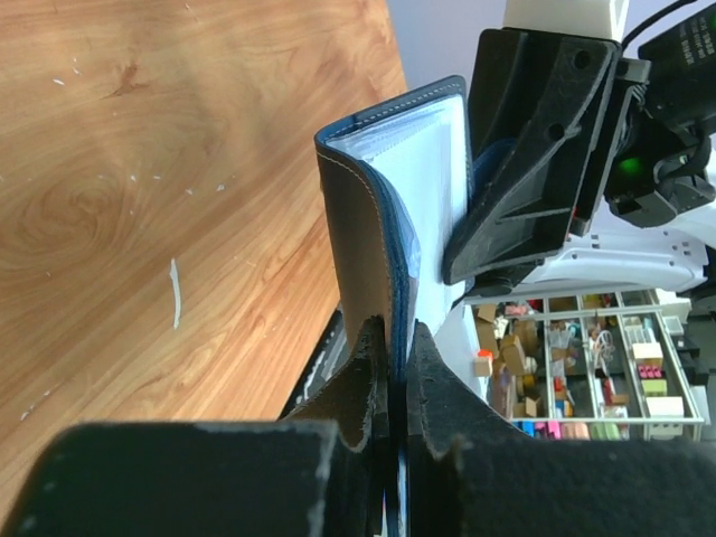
The spot at pixel x=698, y=139 has a depth from the camera of 28.7 cm.
Comparing the spot at pixel x=500, y=327 with the spot at pixel x=531, y=142, the object at greater depth is the spot at pixel x=500, y=327.
Along the camera's viewing axis, the spot at pixel x=544, y=370 is 465.7 cm out.
The depth gap between the spot at pixel x=178, y=200 and the farther spot at pixel x=279, y=257 is 7.9 cm.
From the spot at pixel x=178, y=200 to the spot at pixel x=531, y=142 it is 17.4 cm.
From the lens, the spot at pixel x=265, y=144 is about 33.1 cm away.
The distance of the spot at pixel x=279, y=257 from the spot at pixel x=265, y=144 is about 7.6 cm.
